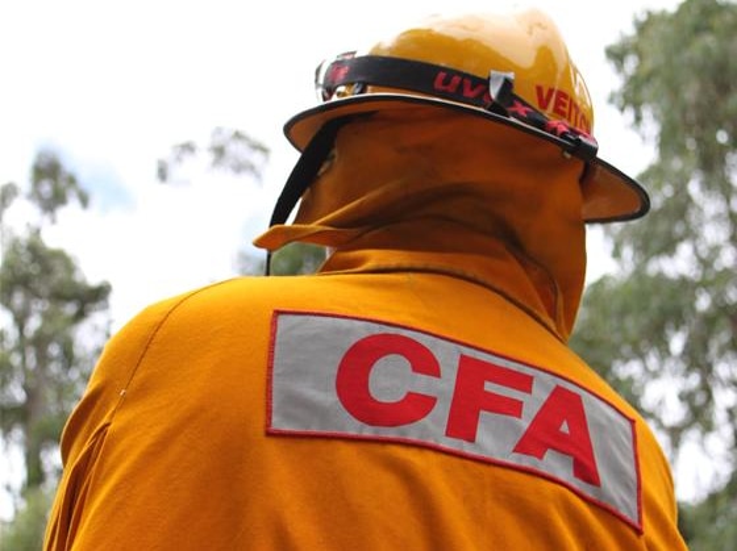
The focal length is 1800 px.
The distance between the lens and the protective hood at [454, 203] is 1.43 m.
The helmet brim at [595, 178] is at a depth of 1.59 m.
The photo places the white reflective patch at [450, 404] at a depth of 1.28 m.
